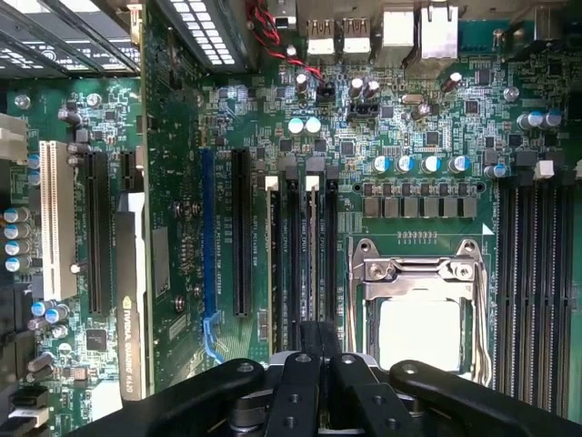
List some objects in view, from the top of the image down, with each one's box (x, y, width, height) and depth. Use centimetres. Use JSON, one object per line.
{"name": "cylindrical capacitor", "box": [440, 72, 22, 21], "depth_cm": 18.3}
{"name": "cylindrical capacitor", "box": [296, 73, 12, 21], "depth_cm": 18.4}
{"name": "cylindrical capacitor", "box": [348, 77, 16, 21], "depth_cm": 18.3}
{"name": "cylindrical capacitor", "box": [363, 80, 17, 19], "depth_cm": 18.2}
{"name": "cylindrical capacitor", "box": [410, 103, 21, 18], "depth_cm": 18.5}
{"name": "cylindrical capacitor", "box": [57, 108, 25, 19], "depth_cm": 19.6}
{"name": "cylindrical capacitor", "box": [540, 109, 22, 21], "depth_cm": 18.3}
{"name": "cylindrical capacitor", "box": [517, 111, 27, 19], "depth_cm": 18.6}
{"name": "white PCI slot", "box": [39, 141, 38, 159], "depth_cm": 19.0}
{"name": "black expansion slot", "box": [231, 149, 21, 168], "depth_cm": 19.8}
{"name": "black expansion slot", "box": [85, 151, 27, 163], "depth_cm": 19.6}
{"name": "cylindrical capacitor", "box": [447, 156, 23, 17], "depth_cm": 18.8}
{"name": "cylindrical capacitor", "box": [421, 156, 20, 18], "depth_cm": 18.8}
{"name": "cylindrical capacitor", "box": [395, 156, 19, 17], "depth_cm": 19.0}
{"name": "cylindrical capacitor", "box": [484, 164, 23, 15], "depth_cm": 18.9}
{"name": "cylindrical capacitor", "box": [4, 207, 27, 16], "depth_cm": 20.0}
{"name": "cylindrical capacitor", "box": [4, 223, 28, 16], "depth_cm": 20.0}
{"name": "cylindrical capacitor", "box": [5, 239, 27, 18], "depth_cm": 19.9}
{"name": "cylindrical capacitor", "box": [45, 304, 24, 20], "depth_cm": 20.1}
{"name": "cylindrical capacitor", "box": [27, 352, 27, 20], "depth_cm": 20.5}

